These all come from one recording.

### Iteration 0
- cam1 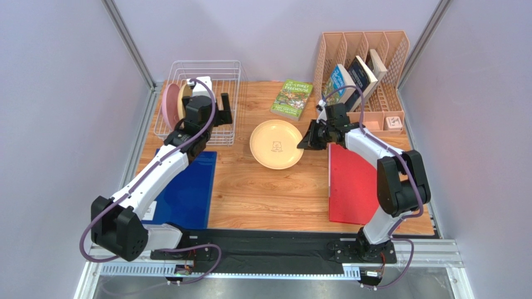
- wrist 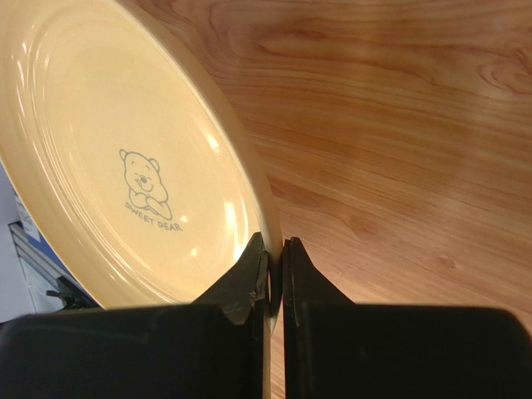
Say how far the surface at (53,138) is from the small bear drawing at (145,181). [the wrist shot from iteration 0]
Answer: 67 millimetres

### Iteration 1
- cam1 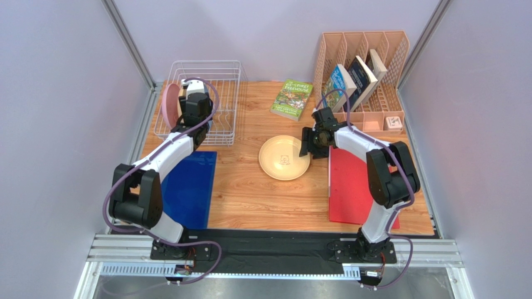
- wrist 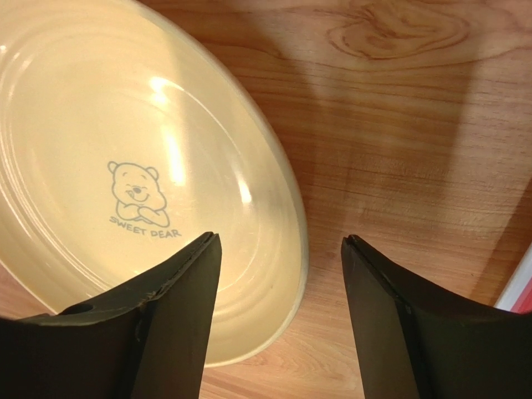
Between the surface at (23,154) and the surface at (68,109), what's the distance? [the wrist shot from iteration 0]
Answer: 50 millimetres
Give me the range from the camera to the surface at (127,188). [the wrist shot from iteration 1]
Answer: 190 millimetres
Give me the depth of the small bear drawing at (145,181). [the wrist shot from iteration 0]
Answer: 180 millimetres
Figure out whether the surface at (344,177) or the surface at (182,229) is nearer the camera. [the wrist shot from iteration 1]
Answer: the surface at (344,177)
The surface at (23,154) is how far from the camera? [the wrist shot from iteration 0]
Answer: 210 millimetres
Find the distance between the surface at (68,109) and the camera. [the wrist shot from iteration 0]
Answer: 186 millimetres
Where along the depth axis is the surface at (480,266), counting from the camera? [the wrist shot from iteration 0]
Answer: 178 millimetres
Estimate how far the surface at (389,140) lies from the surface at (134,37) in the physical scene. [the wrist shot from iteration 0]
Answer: 129 millimetres
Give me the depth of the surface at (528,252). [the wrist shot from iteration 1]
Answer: 123 millimetres
